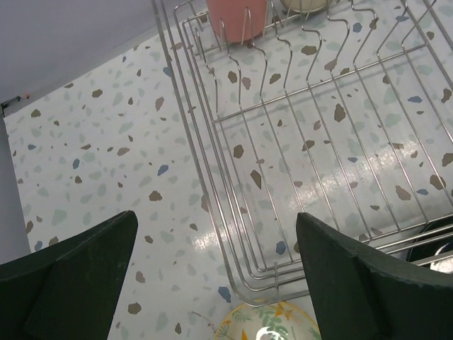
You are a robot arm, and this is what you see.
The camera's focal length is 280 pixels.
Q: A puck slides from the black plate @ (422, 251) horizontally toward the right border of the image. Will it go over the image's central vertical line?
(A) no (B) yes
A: (A) no
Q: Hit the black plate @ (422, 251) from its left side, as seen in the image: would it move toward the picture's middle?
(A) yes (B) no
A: (B) no
